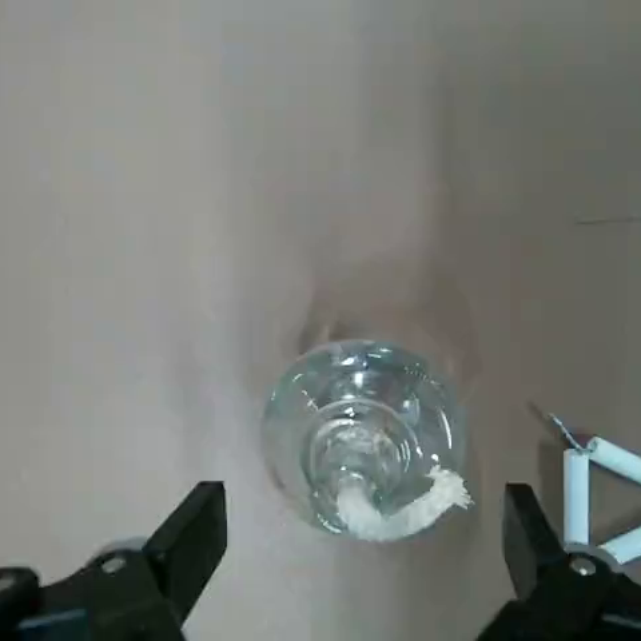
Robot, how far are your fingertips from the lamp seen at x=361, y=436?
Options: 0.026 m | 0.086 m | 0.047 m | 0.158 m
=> 0.047 m
